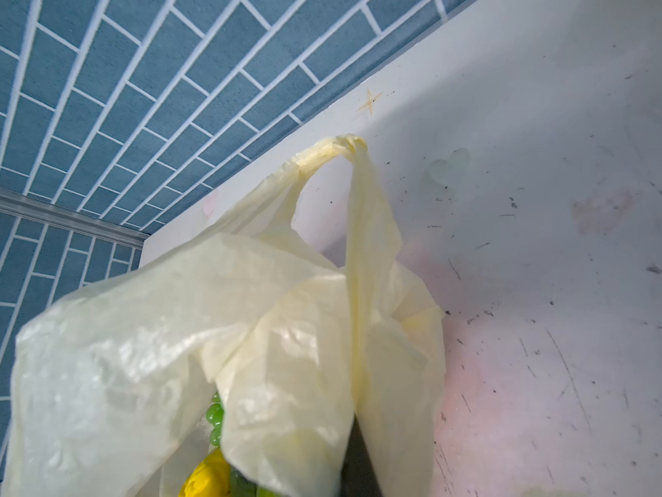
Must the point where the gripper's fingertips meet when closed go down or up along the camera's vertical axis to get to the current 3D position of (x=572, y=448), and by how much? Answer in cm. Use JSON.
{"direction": "down", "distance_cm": 4.7}

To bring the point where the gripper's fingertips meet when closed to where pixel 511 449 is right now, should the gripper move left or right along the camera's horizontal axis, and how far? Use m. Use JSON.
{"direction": "right", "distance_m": 0.108}

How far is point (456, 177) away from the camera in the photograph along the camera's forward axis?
0.760 ft

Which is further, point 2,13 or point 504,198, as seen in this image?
point 2,13

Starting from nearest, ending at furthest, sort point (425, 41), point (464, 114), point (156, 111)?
point (464, 114) < point (425, 41) < point (156, 111)

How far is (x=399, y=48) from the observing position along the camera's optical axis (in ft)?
1.121

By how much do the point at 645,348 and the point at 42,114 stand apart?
67.4cm

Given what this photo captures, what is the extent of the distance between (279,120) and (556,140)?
35.0cm

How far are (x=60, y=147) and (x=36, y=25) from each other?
213 millimetres

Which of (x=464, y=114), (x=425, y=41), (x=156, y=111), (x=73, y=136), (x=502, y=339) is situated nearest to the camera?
(x=502, y=339)

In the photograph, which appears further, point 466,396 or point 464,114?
point 464,114

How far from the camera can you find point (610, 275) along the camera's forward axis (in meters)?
0.156

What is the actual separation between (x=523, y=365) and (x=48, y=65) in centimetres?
56.6

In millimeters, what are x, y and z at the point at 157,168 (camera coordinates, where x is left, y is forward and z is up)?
(318, 521, 136)

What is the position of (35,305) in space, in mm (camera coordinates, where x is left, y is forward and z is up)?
(602, 573, -110)

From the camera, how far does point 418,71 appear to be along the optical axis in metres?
0.289

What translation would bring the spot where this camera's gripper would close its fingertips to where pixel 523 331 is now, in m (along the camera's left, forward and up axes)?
(-0.122, 0.082, 0.005)

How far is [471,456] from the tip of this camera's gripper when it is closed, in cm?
13.8

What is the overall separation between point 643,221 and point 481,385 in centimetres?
12.7

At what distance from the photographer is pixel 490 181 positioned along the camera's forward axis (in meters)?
0.213

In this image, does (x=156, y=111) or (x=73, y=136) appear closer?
(x=156, y=111)

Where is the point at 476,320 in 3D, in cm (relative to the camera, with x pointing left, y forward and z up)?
(-10.2, 19.3, -4.7)

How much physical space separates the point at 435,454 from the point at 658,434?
0.374 feet

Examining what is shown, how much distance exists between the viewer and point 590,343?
15.3 cm

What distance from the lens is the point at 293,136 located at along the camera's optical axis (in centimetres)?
39.9

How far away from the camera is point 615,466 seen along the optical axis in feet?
0.440

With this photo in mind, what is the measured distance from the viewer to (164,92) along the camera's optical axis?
0.385m
